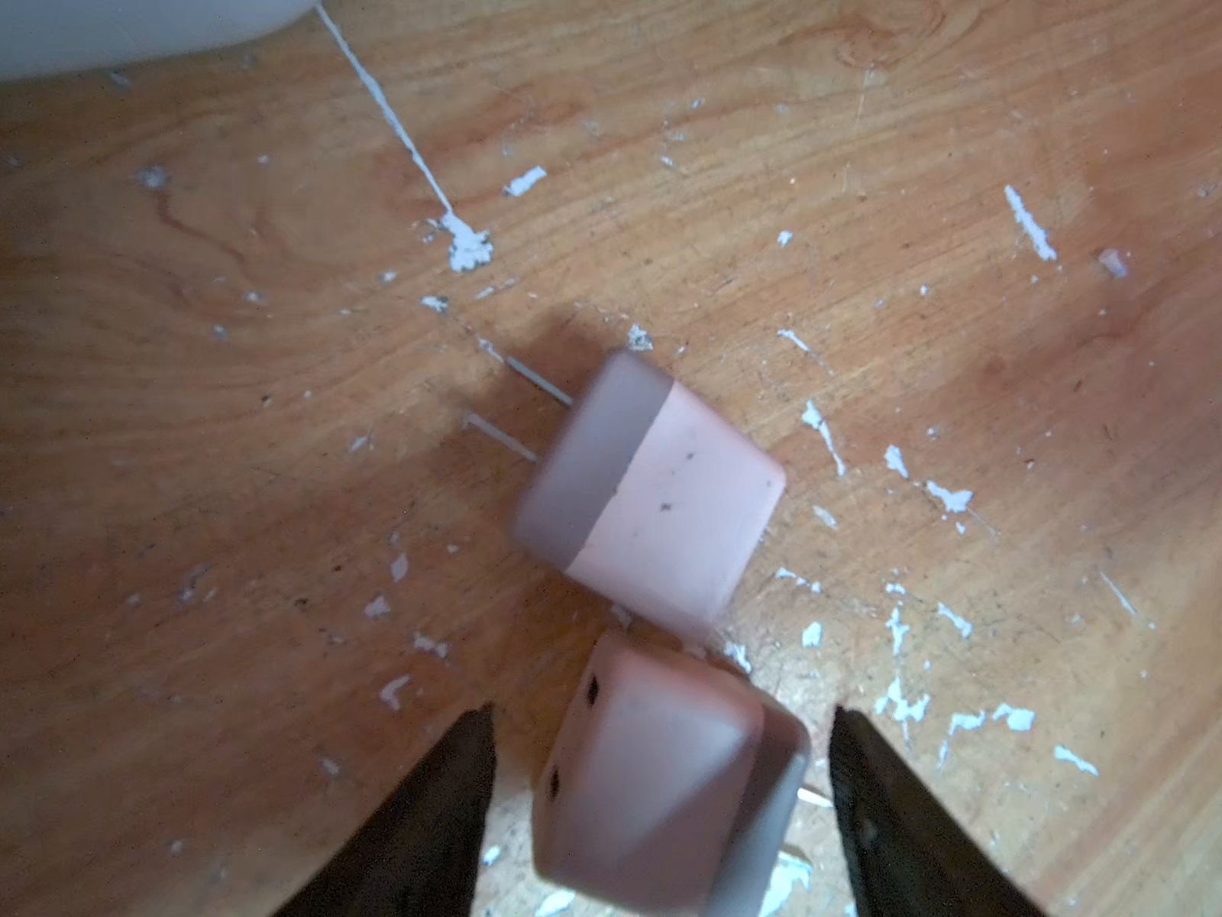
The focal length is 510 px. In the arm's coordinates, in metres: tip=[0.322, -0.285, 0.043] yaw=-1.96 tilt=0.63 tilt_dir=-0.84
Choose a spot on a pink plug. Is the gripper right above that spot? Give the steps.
Pink plug: pixel (661, 794)
Spot straight below the gripper: (656, 734)
Offset right in the image ≈ 0.001 m
Offset up in the image ≈ -0.010 m
Image right, in the arm's axes = (cos(yaw), sin(yaw)) = (cos(-1.96), sin(-1.96)) = (-0.379, -0.925)
Image up, in the arm's axes = (-sin(yaw), cos(yaw)) = (0.925, -0.379)
Move = offset right × image right + offset up × image up = 0.001 × (-0.379, -0.925) + (-0.010) × (0.925, -0.379) = (-0.010, 0.003) m
Target = tip + move = (0.322, -0.285) + (-0.010, 0.003) = (0.312, -0.282) m
Length of the move = √((-0.010)² + 0.003²) = 0.010 m
Lined up (within 0.02 m)? 0.010 < 0.02, so yes
